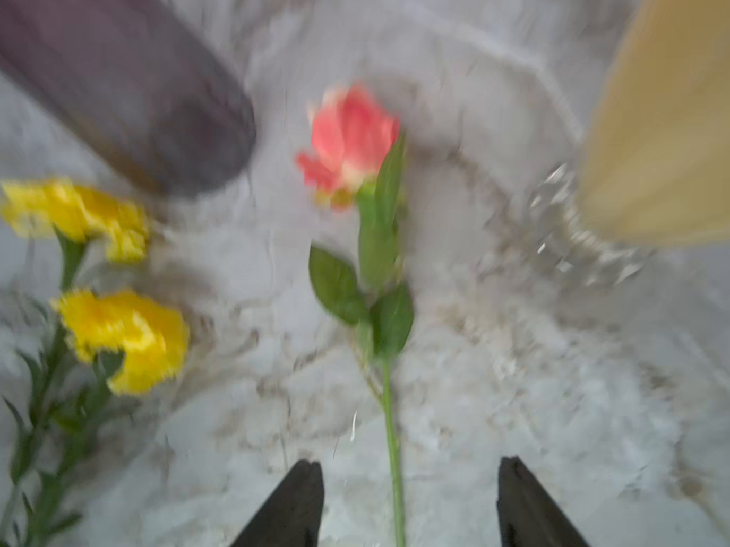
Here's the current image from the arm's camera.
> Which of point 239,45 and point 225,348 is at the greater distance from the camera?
point 239,45
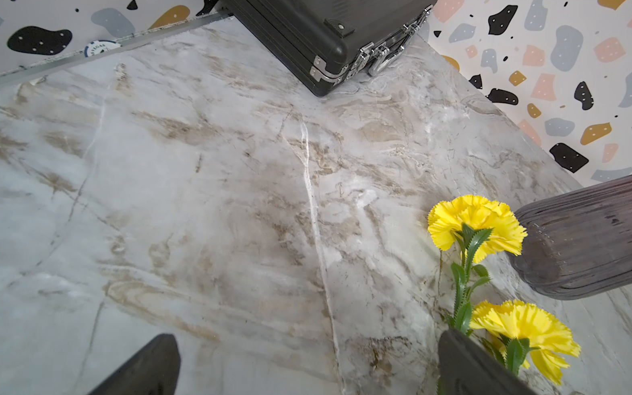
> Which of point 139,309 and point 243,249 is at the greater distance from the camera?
point 243,249
